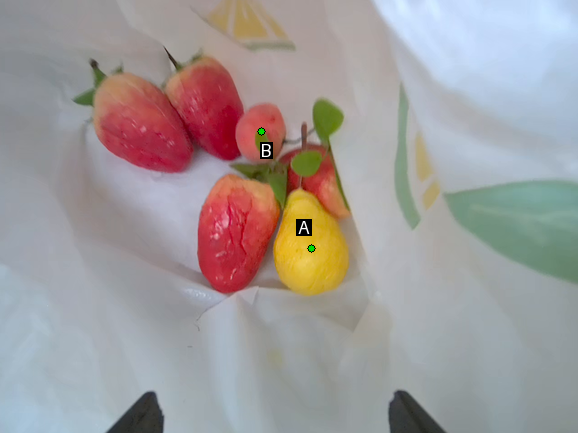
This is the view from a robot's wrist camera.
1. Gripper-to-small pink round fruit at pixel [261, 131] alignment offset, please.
left: 8 mm; up: 51 mm
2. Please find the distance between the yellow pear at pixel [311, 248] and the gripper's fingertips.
108 mm
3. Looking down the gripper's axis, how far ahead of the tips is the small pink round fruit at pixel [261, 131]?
166 mm
